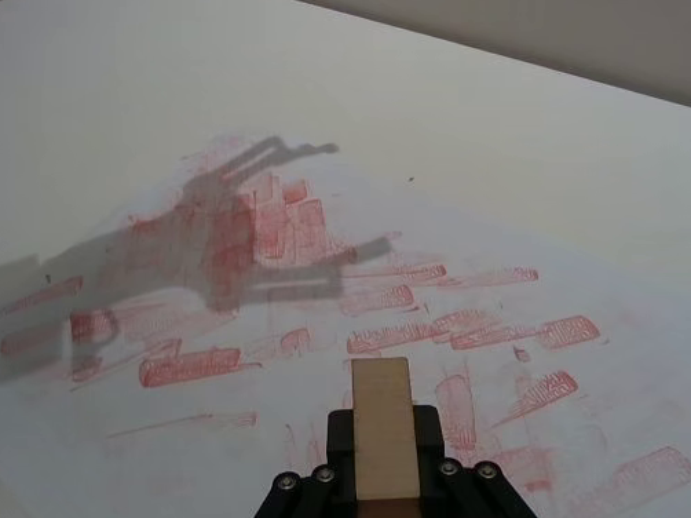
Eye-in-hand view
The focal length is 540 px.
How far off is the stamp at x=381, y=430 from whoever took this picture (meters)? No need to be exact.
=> about 0.15 meters
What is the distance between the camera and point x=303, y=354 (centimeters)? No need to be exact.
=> about 21 centimeters
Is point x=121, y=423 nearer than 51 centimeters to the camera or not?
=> yep
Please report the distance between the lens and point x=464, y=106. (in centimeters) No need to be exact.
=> about 32 centimeters
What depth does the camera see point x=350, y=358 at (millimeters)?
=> about 210 millimeters
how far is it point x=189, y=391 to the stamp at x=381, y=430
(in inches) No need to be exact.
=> about 4 inches
